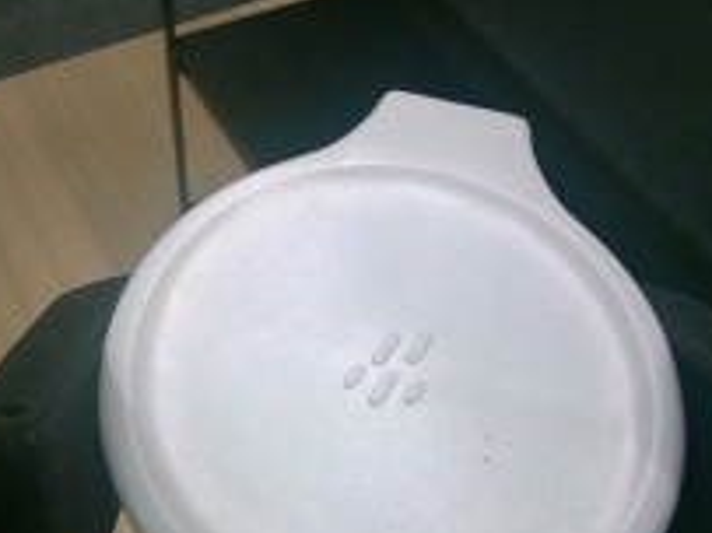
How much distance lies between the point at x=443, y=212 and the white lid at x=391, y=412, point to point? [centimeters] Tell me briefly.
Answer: roughly 2.6 cm
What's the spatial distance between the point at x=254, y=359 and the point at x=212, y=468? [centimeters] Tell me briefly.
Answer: The distance is about 1.3 cm.
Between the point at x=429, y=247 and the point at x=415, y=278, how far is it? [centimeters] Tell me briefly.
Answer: Close to 0.5 cm.
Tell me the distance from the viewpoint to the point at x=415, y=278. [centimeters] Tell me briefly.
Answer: About 8.8 cm from the camera.
